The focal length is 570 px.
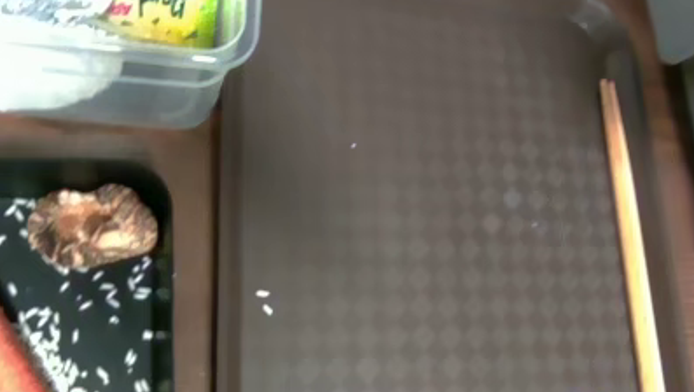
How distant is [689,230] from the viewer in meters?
0.432

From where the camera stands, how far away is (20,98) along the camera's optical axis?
0.285 meters

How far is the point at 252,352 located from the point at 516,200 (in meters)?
0.201

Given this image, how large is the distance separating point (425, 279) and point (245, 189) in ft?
0.400

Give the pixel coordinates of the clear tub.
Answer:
(228, 16)

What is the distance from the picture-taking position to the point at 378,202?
14.02 inches

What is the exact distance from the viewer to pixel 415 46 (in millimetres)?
399

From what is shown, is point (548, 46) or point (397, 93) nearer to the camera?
point (397, 93)

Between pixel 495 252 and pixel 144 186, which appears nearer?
pixel 144 186

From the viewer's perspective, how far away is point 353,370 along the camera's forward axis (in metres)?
0.321

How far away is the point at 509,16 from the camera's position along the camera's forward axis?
1.424 feet

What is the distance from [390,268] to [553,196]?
0.132 metres

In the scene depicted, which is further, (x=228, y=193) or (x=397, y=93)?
(x=397, y=93)

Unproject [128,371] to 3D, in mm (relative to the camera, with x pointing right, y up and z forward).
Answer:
(-113, -91, 280)

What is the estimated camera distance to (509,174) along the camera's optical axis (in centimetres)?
39.4

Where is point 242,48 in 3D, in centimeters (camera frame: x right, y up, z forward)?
(-4.7, 6.5, 25.1)

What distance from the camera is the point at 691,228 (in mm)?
433

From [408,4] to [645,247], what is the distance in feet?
0.764
